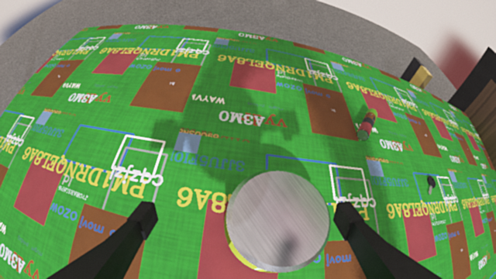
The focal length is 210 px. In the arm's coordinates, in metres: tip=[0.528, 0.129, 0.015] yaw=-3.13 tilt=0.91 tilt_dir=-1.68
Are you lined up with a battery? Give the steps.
Battery: pixel (366, 125)
Spot straight below the gripper: (237, 229)
Error right in the picture ≈ 0.176 m
Error up in the picture ≈ 0.136 m
Picture right, in the arm's axes = (cos(yaw), sin(yaw)) = (cos(-3.13), sin(-3.13)) = (-1.000, -0.012)
Picture up, in the arm's axes = (-sin(yaw), cos(yaw)) = (0.012, -1.000)
Move = error right × picture right + error up × picture up = 0.176 × (-1.000, -0.012) + 0.136 × (0.012, -1.000) = (-0.174, -0.138) m
Target = tip + move = (0.528, 0.129) + (-0.174, -0.138) = (0.354, -0.009) m
Distance to move = √((-0.174)² + (-0.138)²) = 0.222 m
Lined up (within 0.02 m)? 0.222 ≥ 0.02, so no
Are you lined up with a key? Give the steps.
Key: pixel (431, 184)
Spot straight below the gripper: (237, 229)
Error right in the picture ≈ 0.304 m
Error up in the picture ≈ 0.050 m
Picture right, in the arm's axes = (cos(yaw), sin(yaw)) = (cos(-3.13), sin(-3.13)) = (-1.000, -0.012)
Picture up, in the arm's axes = (-sin(yaw), cos(yaw)) = (0.012, -1.000)
Move = error right × picture right + error up × picture up = 0.304 × (-1.000, -0.012) + 0.050 × (0.012, -1.000) = (-0.303, -0.054) m
Target = tip + move = (0.528, 0.129) + (-0.303, -0.054) = (0.225, 0.075) m
Distance to move = √((-0.303)² + (-0.054)²) = 0.308 m
Lined up (within 0.02 m)? 0.308 ≥ 0.02, so no
